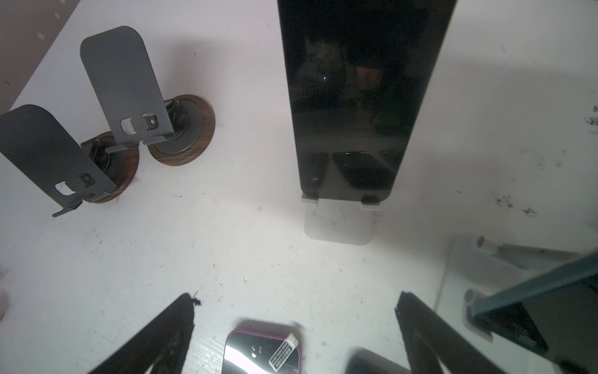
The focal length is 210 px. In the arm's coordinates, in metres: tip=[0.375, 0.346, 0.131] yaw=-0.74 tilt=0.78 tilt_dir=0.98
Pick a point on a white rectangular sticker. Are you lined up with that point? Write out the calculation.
White rectangular sticker: pixel (289, 344)
Spot straight below the gripper: (316, 279)
Gap right in the image ≈ -0.024 m
Gap up in the image ≈ -0.050 m
Image right, in the arm's axes = (cos(yaw), sin(yaw)) = (cos(-0.74), sin(-0.74)) = (0.738, -0.674)
Image up, in the arm's axes = (-sin(yaw), cos(yaw)) = (0.674, 0.738)
Move = gap right × image right + gap up × image up = -0.024 × (0.738, -0.674) + (-0.050) × (0.674, 0.738) = (-0.051, -0.021) m
New position = tip + move = (0.375, 0.346) + (-0.051, -0.021) = (0.324, 0.325) m
Length of the move = √((-0.051)² + (-0.021)²) = 0.055 m
Lined up (within 0.02 m)? 0.055 ≥ 0.02, so no
